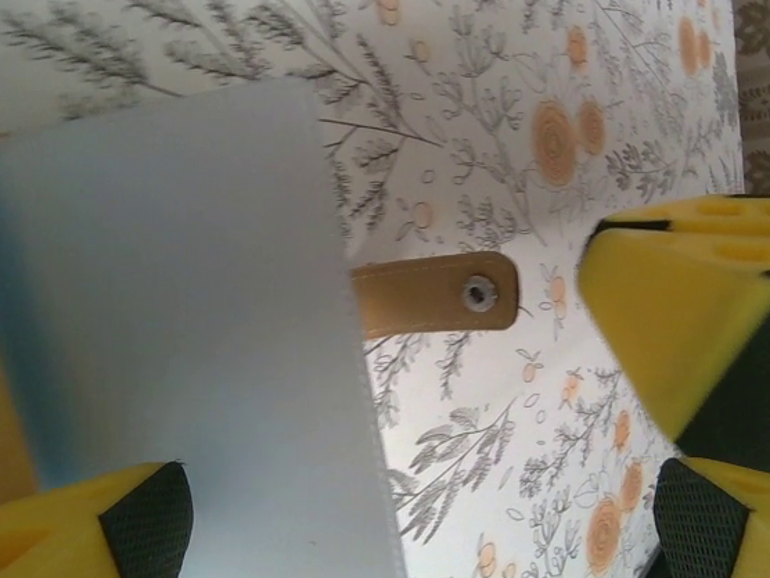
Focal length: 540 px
### how much sideways and how much vertical for the gripper to target the card holder at (173, 304)
I need it in millimeters.
47 mm left, 25 mm up

### Estimate depth: the card holder at (173, 304). I need it in millimeters.
101 mm

